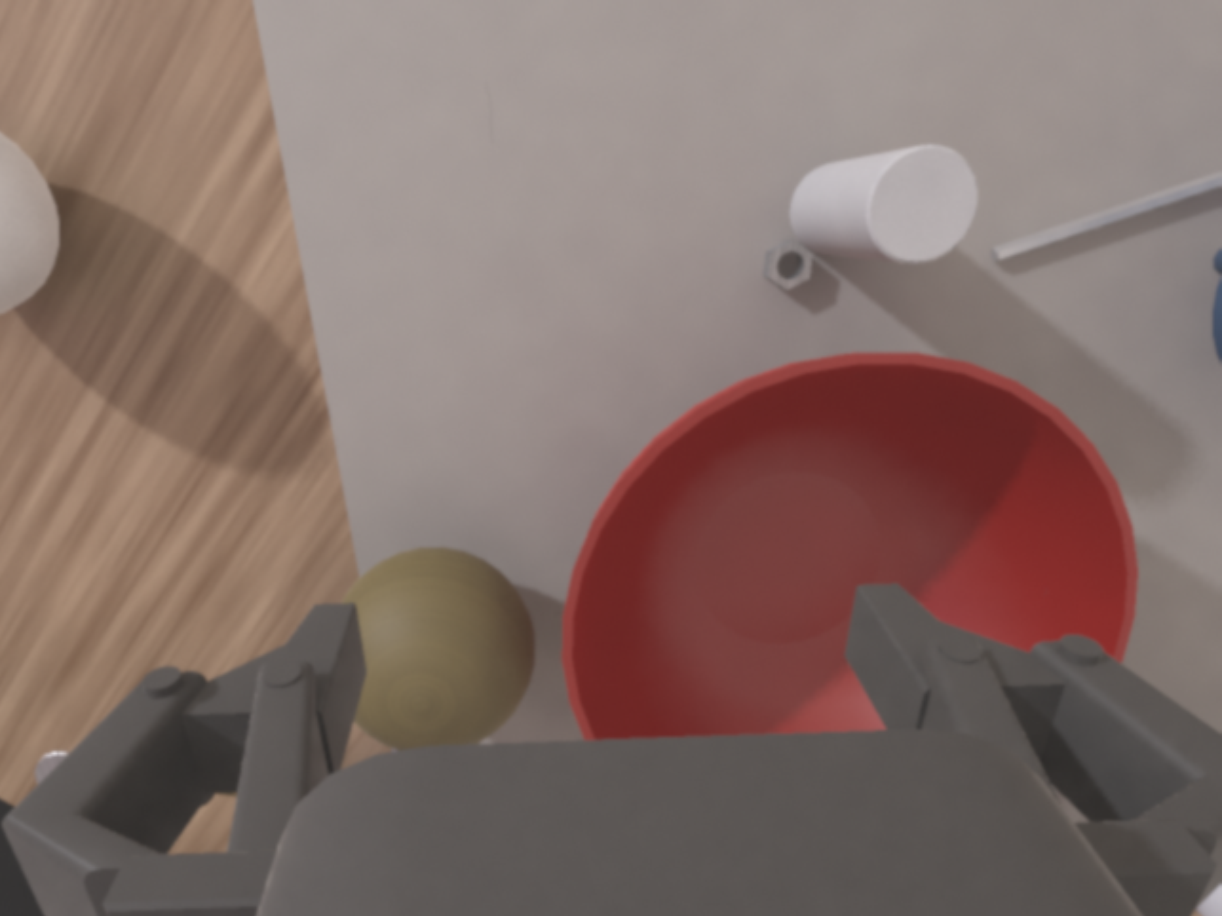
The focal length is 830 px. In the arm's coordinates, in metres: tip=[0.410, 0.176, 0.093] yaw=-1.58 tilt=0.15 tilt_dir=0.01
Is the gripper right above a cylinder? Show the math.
Cylinder: at (888, 206)
Where the gripper would land: (564, 405)
Gap right in the image ≈ 0.076 m
Gap up in the image ≈ 0.060 m
Image right, in the arm's axes = (cos(yaw), sin(yaw)) = (cos(-1.58), sin(-1.58)) = (-0.009, -1.000)
Image up, in the arm's axes = (-sin(yaw), cos(yaw)) = (1.000, -0.009)
Move = gap right × image right + gap up × image up = 0.076 × (-0.009, -1.000) + 0.060 × (1.000, -0.009) = (0.059, -0.077) m
Target = tip + move = (0.410, 0.176) + (0.059, -0.077) = (0.469, 0.099) m
Length of the move = √(0.059² + (-0.077)²) = 0.097 m
Lined up (within 0.02 m)? 0.097 ≥ 0.02, so no
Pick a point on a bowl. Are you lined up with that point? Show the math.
Bowl: at (820, 517)
Where the gripper would land: (564, 405)
Gap right in the image ≈ 0.087 m
Gap up in the image ≈ -0.041 m
Image right, in the arm's axes = (cos(yaw), sin(yaw)) = (cos(-1.58), sin(-1.58)) = (-0.009, -1.000)
Image up, in the arm's axes = (-sin(yaw), cos(yaw)) = (1.000, -0.009)
Move = gap right × image right + gap up × image up = 0.087 × (-0.009, -1.000) + (-0.041) × (1.000, -0.009) = (-0.042, -0.087) m
Target = tip + move = (0.410, 0.176) + (-0.042, -0.087) = (0.368, 0.089) m
Length of the move = √((-0.042)² + (-0.087)²) = 0.097 m
Lined up (within 0.02 m)? 0.097 ≥ 0.02, so no
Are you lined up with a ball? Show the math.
Ball: at (439, 648)
Where the gripper would land: (564, 405)
Gap right in the image ≈ -0.039 m
Gap up in the image ≈ -0.056 m
Image right, in the arm's axes = (cos(yaw), sin(yaw)) = (cos(-1.58), sin(-1.58)) = (-0.009, -1.000)
Image up, in the arm's axes = (-sin(yaw), cos(yaw)) = (1.000, -0.009)
Move = gap right × image right + gap up × image up = -0.039 × (-0.009, -1.000) + (-0.056) × (1.000, -0.009) = (-0.056, 0.040) m
Target = tip + move = (0.410, 0.176) + (-0.056, 0.040) = (0.354, 0.216) m
Length of the move = √((-0.056)² + 0.040²) = 0.069 m
Lined up (within 0.02 m)? 0.069 ≥ 0.02, so no
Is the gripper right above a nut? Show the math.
Nut: at (801, 267)
Where the gripper would land: (564, 405)
Gap right in the image ≈ 0.075 m
Gap up in the image ≈ 0.043 m
Image right, in the arm's axes = (cos(yaw), sin(yaw)) = (cos(-1.58), sin(-1.58)) = (-0.009, -1.000)
Image up, in the arm's axes = (-sin(yaw), cos(yaw)) = (1.000, -0.009)
Move = gap right × image right + gap up × image up = 0.075 × (-0.009, -1.000) + 0.043 × (1.000, -0.009) = (0.042, -0.075) m
Target = tip + move = (0.410, 0.176) + (0.042, -0.075) = (0.452, 0.101) m
Length of the move = √(0.042² + (-0.075)²) = 0.086 m
Lined up (within 0.02 m)? 0.086 ≥ 0.02, so no
